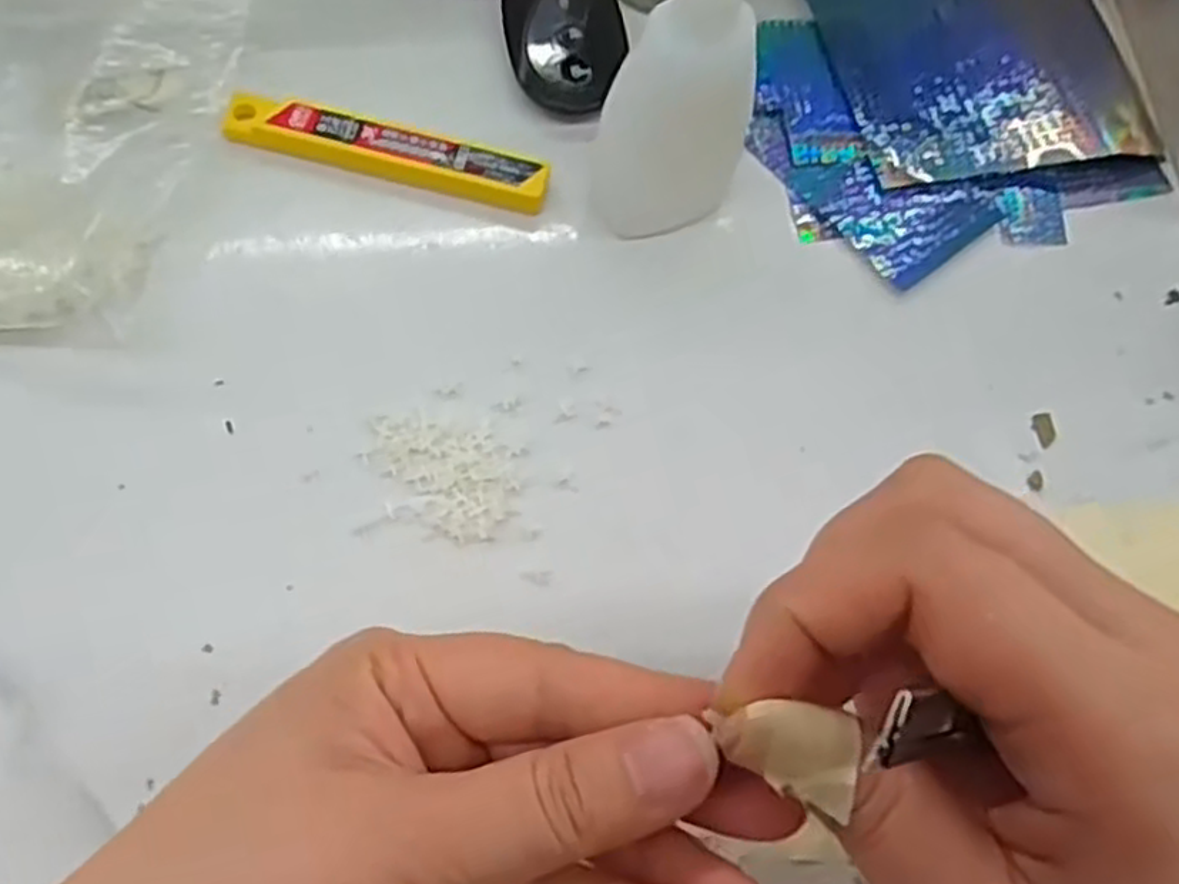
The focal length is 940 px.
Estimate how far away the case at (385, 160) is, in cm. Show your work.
Opposite edges: (225, 111), (548, 191)
True size: about 10.3 cm
Size in the image = sqrt((548 - 225)^2 + (191 - 111)^2) = 333 px
Depth = focal length * true size / size in the image = 940 * 10.3 / 333 = 29.1 cm
